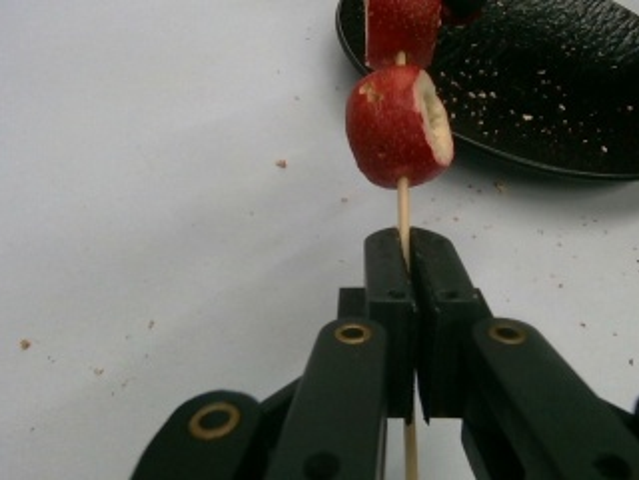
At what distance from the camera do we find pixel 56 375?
0.433 ft

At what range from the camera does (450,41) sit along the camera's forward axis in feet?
0.807

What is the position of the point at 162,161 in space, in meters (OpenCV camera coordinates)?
(-0.064, -0.033, 0.186)

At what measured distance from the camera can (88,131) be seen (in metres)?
0.194

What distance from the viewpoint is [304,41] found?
0.820 ft

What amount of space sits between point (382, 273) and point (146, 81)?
0.182m

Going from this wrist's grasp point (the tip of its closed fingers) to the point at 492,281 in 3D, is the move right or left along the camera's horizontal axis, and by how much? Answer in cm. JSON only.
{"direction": "right", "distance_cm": 4.5}

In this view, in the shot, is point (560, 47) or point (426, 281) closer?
point (426, 281)

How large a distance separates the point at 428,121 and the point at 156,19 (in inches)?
8.57

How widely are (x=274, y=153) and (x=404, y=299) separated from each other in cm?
13.0

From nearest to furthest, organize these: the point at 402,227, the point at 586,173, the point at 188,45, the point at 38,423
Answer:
the point at 402,227
the point at 38,423
the point at 586,173
the point at 188,45

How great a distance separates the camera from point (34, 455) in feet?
0.392

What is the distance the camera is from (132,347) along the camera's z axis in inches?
5.43

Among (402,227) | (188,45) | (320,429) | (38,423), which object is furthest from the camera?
(188,45)

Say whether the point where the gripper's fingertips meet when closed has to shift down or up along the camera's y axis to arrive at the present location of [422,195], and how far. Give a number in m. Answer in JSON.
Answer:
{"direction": "up", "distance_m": 0.027}

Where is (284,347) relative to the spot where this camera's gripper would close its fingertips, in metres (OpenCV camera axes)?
(-0.031, 0.027, 0.028)

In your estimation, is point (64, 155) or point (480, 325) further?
point (64, 155)

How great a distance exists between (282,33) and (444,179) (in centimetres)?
13.5

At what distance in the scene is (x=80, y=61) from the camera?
8.79 inches

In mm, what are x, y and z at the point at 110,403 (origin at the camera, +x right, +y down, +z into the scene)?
(-59, 46, 128)

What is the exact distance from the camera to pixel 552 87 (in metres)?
0.228

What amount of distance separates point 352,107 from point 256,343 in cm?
8.0

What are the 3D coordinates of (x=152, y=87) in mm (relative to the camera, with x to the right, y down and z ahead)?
(-79, -73, 215)

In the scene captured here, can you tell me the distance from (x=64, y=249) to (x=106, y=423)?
0.065m

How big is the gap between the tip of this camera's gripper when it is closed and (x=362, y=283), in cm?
4.5

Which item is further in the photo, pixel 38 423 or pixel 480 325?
pixel 38 423

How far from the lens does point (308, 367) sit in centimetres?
6.4
